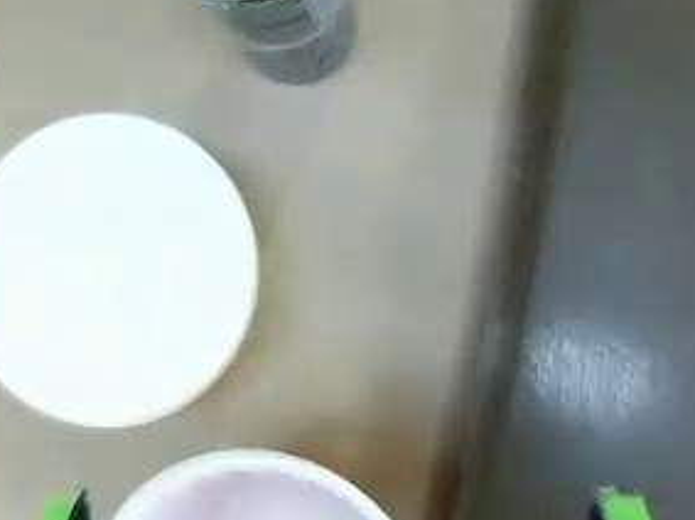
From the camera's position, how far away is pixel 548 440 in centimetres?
34.4

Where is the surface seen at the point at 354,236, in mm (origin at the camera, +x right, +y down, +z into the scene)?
(3, -9, 356)

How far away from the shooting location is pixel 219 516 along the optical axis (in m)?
0.321

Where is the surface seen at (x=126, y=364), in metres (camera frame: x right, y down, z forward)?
(-0.081, 0.038, 0.321)

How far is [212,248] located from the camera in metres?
0.323

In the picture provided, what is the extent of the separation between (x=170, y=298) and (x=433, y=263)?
104mm

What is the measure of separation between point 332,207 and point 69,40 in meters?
0.138

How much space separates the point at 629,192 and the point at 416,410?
0.404ft

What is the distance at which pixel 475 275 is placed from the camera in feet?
1.156

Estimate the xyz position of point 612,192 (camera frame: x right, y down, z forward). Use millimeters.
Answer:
(107, -27, 348)

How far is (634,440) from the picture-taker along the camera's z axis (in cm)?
34.2

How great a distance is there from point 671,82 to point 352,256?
0.497ft

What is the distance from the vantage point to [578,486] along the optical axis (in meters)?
0.342

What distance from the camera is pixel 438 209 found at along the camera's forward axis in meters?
0.355

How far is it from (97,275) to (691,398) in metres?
0.240

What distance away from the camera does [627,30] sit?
13.86 inches

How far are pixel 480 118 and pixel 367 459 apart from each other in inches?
5.71

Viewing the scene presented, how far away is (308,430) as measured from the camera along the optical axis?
352mm
